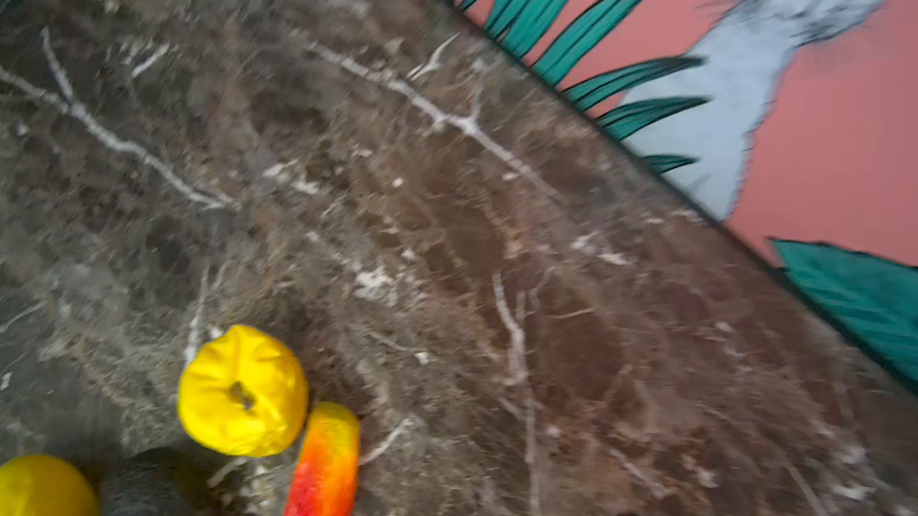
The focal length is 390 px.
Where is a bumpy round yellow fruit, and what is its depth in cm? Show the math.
Pixel: (242, 392)
Edges: (185, 371), (305, 414)
Span in pixels = √((305 − 185)² + (414 − 371)²) = 127 px
Actual span ≈ 6.5 cm
Depth = focal length × actual span ÷ span in pixels = 390 × 6.5 ÷ 127 = 20.0 cm
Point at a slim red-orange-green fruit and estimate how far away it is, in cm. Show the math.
Pixel: (323, 486)
Edges: (293, 478), (355, 493)
Span in pixels = √((355 − 293)² + (493 − 478)²) = 64 px
Actual span ≈ 3.5 cm
Depth = focal length × actual span ÷ span in pixels = 390 × 3.5 ÷ 64 = 21.3 cm
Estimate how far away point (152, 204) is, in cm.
29.1
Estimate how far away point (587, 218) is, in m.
0.330
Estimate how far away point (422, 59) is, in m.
0.368
